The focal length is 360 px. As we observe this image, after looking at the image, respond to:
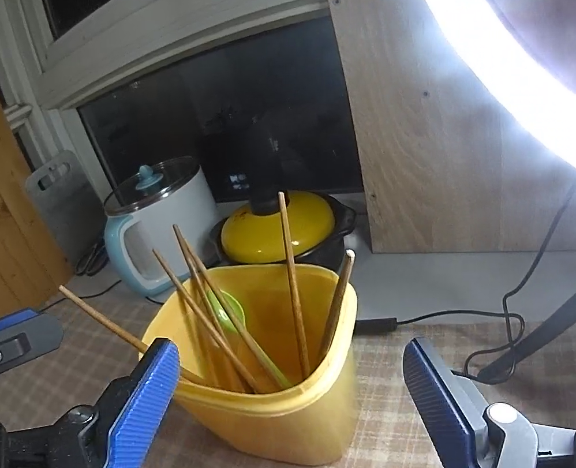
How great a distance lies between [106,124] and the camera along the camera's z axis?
2.128 feet

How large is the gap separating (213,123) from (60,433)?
1.893 ft

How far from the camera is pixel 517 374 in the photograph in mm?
259

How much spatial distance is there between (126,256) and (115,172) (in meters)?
0.368

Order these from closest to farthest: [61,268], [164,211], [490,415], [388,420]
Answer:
[490,415] → [388,420] → [164,211] → [61,268]

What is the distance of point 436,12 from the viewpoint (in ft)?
0.477

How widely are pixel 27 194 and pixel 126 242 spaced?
32.1 centimetres

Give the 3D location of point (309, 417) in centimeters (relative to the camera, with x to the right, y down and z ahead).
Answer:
(1.2, 10.8, 18.9)

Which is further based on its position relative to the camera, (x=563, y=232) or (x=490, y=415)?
(x=563, y=232)

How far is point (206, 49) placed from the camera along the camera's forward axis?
0.493 meters

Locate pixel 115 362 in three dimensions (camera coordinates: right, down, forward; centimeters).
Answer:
(-23.4, 17.1, 41.5)

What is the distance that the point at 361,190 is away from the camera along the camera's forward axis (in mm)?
571

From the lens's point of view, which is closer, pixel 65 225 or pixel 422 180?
pixel 422 180

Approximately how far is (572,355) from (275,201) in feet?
1.196

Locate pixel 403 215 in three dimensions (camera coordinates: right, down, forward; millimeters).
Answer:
(144, -24, 426)

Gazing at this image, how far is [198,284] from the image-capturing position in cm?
27.3

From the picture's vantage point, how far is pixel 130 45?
46.4 cm

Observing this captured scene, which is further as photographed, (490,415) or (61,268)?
(61,268)

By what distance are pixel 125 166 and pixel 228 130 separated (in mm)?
281

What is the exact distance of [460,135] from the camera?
350 millimetres

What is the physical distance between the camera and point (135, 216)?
0.452 metres

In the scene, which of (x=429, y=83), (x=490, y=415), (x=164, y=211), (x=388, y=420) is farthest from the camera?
(x=164, y=211)

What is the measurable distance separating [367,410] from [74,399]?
0.370 m
